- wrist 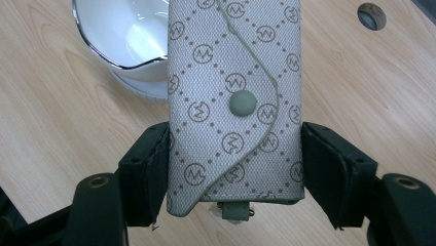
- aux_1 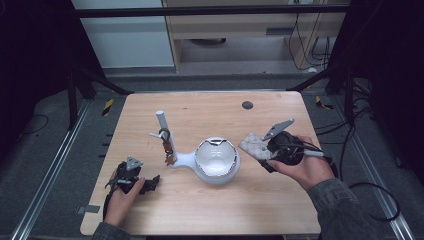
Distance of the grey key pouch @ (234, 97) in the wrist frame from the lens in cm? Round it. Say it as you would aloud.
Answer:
Eight centimetres.
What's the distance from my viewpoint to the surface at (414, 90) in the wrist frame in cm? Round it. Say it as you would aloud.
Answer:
Thirty-three centimetres.
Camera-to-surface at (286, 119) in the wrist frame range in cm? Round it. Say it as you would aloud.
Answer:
Eight centimetres.
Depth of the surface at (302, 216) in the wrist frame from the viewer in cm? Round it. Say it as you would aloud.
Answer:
Twenty-six centimetres.
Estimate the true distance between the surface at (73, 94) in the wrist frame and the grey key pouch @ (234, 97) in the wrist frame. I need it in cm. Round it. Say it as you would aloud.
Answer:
Twenty-four centimetres.
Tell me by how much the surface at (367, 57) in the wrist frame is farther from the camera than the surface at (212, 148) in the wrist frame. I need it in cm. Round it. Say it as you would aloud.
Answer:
Twenty-five centimetres.
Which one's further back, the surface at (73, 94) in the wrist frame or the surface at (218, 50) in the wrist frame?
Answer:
The surface at (73, 94) in the wrist frame.
